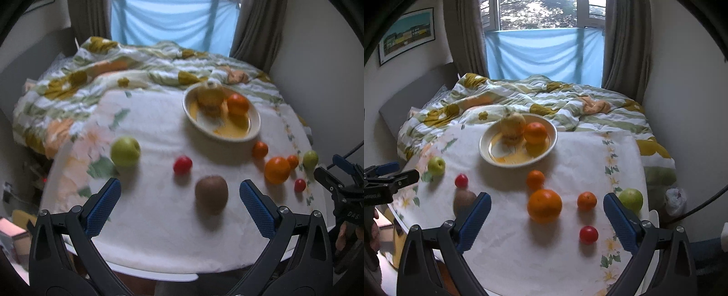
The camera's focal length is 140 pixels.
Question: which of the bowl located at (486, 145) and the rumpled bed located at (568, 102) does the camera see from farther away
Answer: the rumpled bed

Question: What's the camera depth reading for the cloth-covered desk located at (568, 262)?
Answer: 0.177 metres

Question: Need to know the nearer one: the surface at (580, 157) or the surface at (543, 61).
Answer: the surface at (580, 157)

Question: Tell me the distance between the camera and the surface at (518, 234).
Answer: 0.213 metres

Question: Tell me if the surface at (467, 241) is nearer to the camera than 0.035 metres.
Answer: no

